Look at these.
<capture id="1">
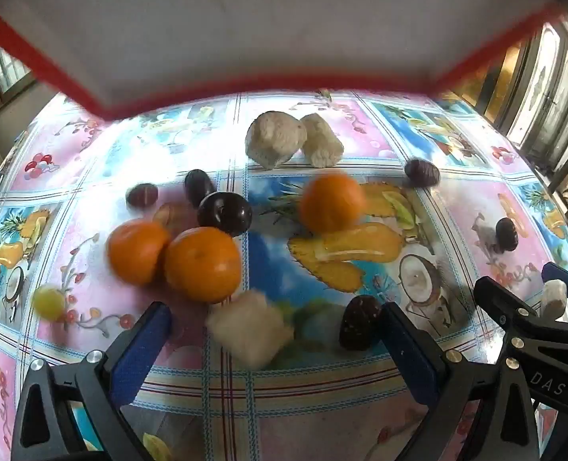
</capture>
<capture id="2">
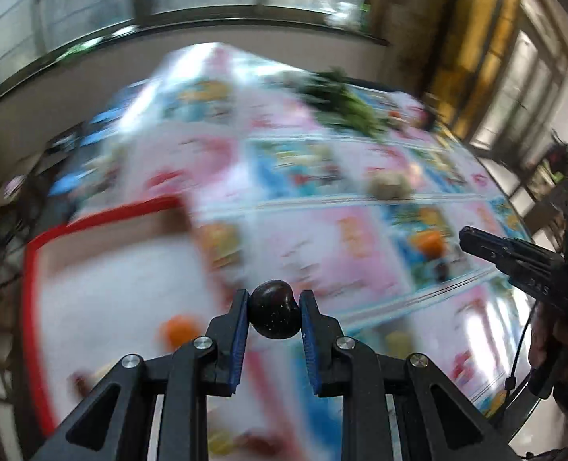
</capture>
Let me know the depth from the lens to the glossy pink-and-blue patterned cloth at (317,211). 29 centimeters
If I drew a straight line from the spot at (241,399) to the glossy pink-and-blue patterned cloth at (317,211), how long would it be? 22 centimeters
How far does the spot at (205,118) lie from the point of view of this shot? 34 centimeters
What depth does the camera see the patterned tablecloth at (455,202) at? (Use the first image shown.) 17 centimeters
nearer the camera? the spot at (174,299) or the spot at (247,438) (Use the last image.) the spot at (247,438)
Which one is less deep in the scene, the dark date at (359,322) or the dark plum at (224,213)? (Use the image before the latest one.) the dark date
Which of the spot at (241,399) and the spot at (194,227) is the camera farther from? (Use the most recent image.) the spot at (194,227)
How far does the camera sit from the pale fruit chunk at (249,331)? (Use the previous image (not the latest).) 10 centimeters
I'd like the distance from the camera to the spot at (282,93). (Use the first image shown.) 27 centimeters
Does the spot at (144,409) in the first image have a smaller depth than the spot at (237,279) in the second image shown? yep
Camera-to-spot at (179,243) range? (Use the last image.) 24 centimeters
